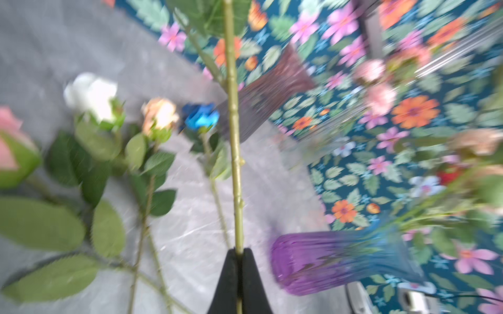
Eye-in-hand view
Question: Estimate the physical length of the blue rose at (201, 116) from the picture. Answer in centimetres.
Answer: 6.2 centimetres

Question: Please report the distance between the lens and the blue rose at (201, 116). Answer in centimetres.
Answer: 30.1 centimetres

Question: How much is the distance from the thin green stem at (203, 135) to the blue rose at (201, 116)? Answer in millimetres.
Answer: 36 millimetres

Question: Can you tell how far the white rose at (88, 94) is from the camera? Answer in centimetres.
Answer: 19.1 centimetres

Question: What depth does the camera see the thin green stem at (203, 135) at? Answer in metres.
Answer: 0.323 metres

